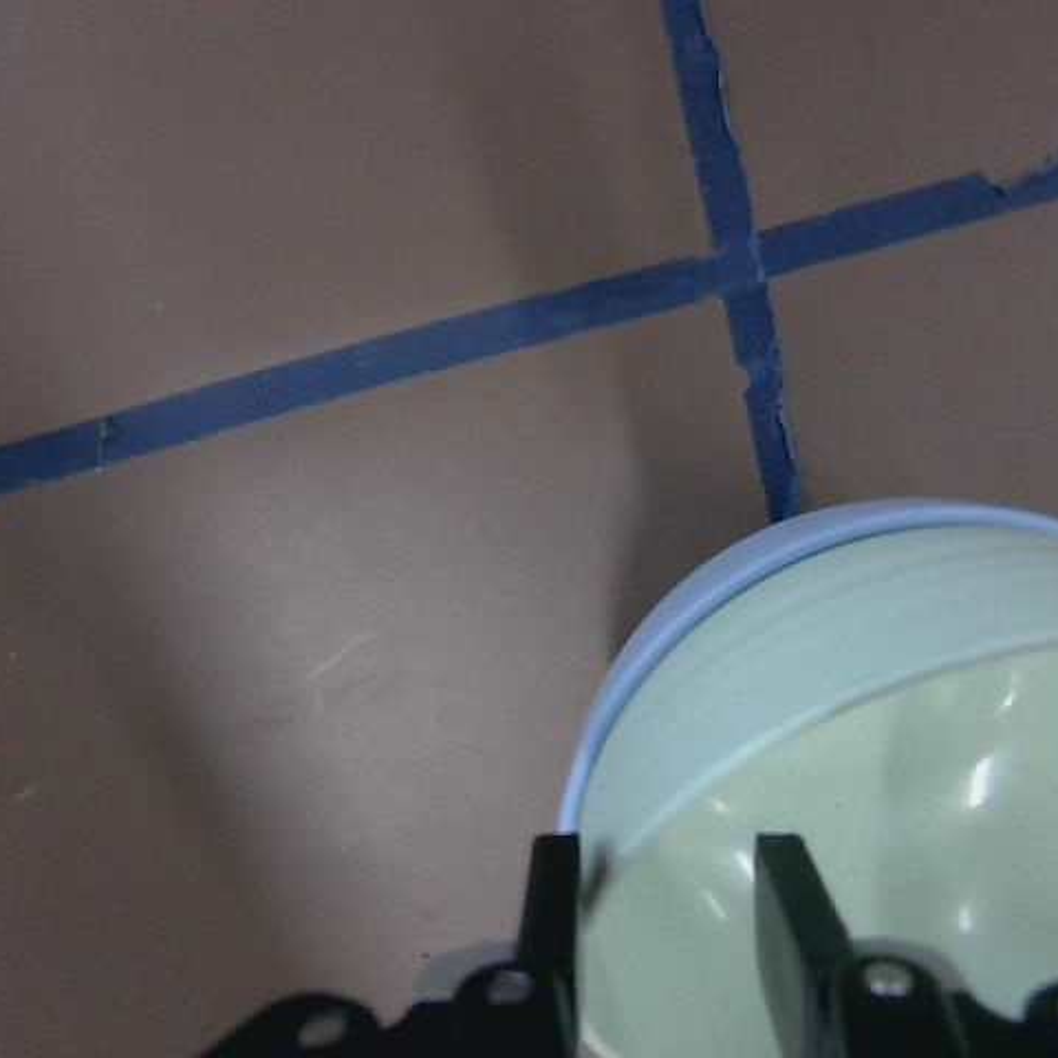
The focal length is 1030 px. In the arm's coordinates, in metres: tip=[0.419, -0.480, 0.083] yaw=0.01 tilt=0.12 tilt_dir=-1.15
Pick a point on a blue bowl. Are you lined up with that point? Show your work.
Blue bowl: pixel (677, 611)
Spot straight below the gripper: (626, 696)
Offset right in the image ≈ 0.006 m
Offset up in the image ≈ 0.036 m
Image right, in the arm's axes = (cos(yaw), sin(yaw)) = (cos(0.01), sin(0.01)) = (1.000, 0.010)
Image up, in the arm's axes = (-sin(yaw), cos(yaw)) = (-0.010, 1.000)
Move = offset right · image right + offset up · image up = 0.006 · (1.000, 0.010) + 0.036 · (-0.010, 1.000) = (0.006, 0.036) m
New position = tip + move = (0.419, -0.480) + (0.006, 0.036) = (0.425, -0.444) m
Length of the move = √(0.006² + 0.036²) = 0.036 m
Lined up (within 0.02 m)? 0.036 ≥ 0.02, so no
